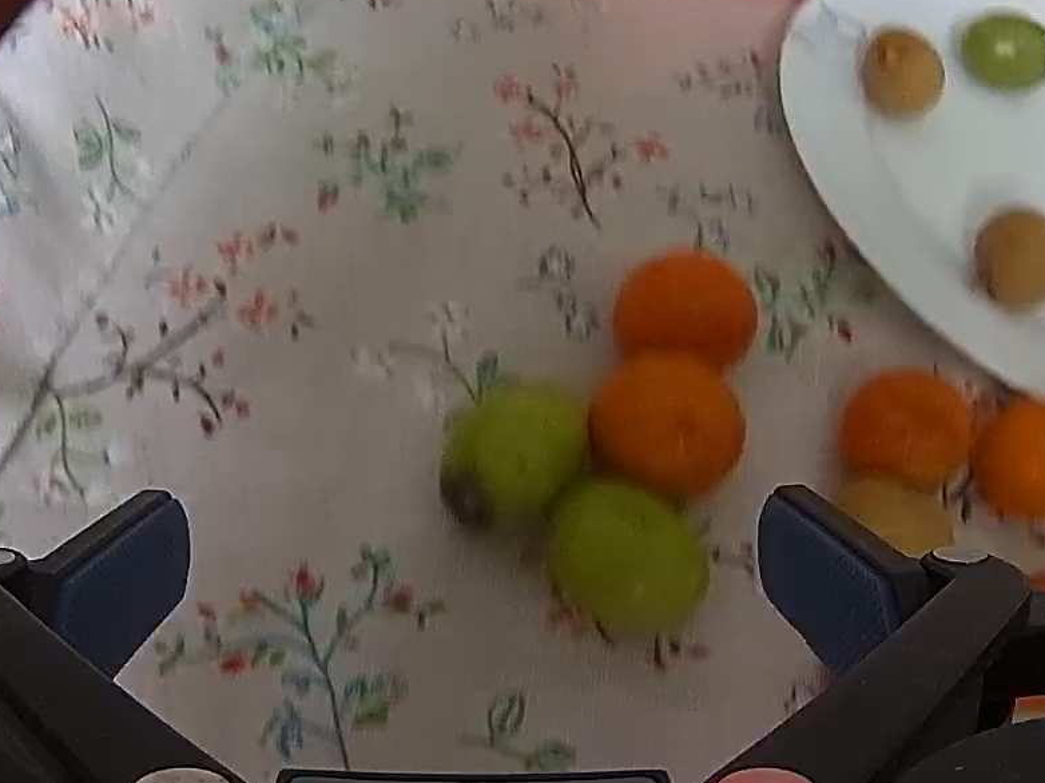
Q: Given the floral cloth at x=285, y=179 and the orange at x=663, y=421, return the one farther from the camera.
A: The floral cloth.
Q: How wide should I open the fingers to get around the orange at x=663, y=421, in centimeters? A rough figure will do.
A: 3 centimeters.
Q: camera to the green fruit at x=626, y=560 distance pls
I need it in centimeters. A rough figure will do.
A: 19 centimeters.
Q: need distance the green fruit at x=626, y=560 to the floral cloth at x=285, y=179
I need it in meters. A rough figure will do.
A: 0.14 meters.
